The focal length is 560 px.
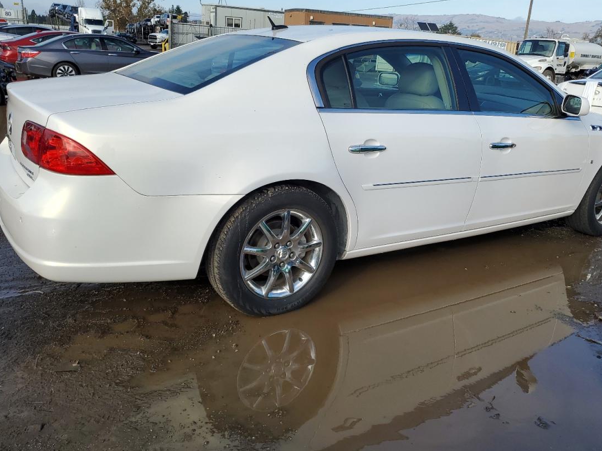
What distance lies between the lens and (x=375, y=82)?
346cm

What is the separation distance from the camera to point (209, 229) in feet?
9.37

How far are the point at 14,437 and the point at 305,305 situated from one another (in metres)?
1.71

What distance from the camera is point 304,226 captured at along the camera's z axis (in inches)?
124

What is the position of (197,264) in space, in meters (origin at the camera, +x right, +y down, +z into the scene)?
(-0.54, 0.20, 2.92)

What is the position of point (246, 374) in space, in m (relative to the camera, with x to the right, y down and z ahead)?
(-0.27, 0.73, 2.76)

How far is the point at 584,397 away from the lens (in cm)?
271

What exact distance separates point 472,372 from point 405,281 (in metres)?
1.11

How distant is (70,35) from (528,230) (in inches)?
518

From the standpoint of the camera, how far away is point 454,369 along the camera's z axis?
291 centimetres

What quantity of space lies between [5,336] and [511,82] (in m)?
3.68

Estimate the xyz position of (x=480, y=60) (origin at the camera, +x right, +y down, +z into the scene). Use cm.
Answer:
(128, -118, 391)

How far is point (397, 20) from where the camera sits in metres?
71.0

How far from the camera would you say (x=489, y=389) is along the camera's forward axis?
2.75 metres

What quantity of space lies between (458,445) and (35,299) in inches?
98.2

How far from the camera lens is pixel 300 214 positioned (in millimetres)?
3130

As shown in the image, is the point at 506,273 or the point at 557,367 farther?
the point at 506,273

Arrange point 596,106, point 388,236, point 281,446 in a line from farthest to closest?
point 596,106 > point 388,236 > point 281,446

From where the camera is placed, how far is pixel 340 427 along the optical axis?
2.42m

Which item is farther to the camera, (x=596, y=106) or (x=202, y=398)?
(x=596, y=106)

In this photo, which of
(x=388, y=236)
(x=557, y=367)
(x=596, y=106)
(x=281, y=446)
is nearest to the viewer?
(x=281, y=446)

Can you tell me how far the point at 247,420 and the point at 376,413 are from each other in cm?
58

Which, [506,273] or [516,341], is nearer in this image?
[516,341]
